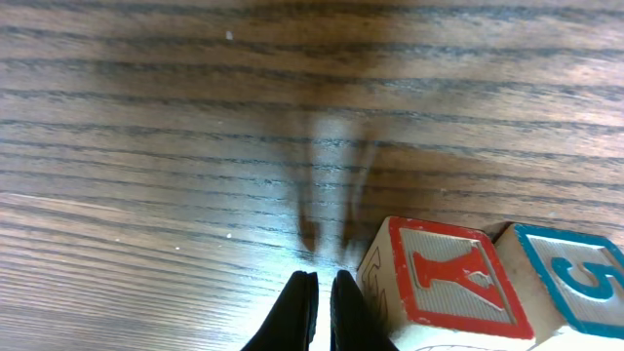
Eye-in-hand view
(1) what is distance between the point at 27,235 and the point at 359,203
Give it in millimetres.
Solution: 106 mm
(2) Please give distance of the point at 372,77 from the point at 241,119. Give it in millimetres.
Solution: 29 mm
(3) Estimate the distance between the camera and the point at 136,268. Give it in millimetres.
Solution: 110 mm
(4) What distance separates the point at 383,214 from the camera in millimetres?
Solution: 86 mm
